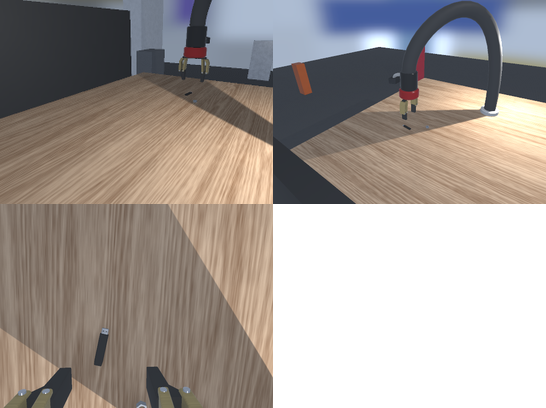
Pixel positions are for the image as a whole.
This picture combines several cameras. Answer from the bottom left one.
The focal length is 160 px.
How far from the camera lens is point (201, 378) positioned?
219 mm

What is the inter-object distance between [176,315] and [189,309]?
19 mm

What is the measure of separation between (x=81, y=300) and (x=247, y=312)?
0.669 ft

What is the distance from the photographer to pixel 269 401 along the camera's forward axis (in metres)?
0.23

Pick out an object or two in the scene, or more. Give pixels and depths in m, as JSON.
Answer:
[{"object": "nut", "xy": [141, 404], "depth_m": 0.208}, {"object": "plug", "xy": [101, 347], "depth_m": 0.195}]

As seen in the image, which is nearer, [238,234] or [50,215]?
[50,215]

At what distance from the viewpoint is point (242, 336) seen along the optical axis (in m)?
0.22

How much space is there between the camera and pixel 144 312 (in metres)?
0.20

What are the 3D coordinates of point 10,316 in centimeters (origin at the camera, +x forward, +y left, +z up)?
(18.7, 15.3, -1.3)

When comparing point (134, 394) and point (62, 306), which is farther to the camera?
point (134, 394)

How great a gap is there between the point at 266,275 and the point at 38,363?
299 millimetres

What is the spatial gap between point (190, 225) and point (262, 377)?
213 mm

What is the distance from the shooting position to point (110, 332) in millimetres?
201

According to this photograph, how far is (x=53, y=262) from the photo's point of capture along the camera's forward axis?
184 millimetres

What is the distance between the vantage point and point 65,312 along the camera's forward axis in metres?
0.19

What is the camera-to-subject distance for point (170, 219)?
192 millimetres

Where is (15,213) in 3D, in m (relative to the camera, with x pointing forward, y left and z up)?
(0.174, 0.137, 0.105)
